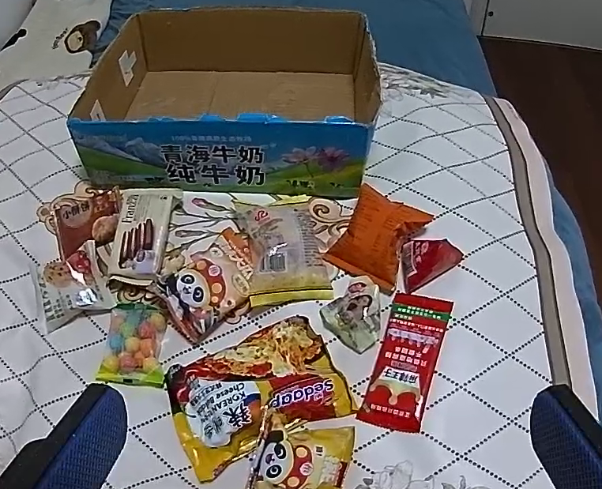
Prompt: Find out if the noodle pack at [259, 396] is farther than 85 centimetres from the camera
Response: no

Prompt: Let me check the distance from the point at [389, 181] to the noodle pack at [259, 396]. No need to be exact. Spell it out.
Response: thirty-one centimetres

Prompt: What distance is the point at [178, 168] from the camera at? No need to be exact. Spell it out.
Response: fifty-six centimetres

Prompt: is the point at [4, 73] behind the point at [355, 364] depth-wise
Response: yes

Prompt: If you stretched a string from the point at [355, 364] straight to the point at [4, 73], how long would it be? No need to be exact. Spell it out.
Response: one hundred forty-seven centimetres

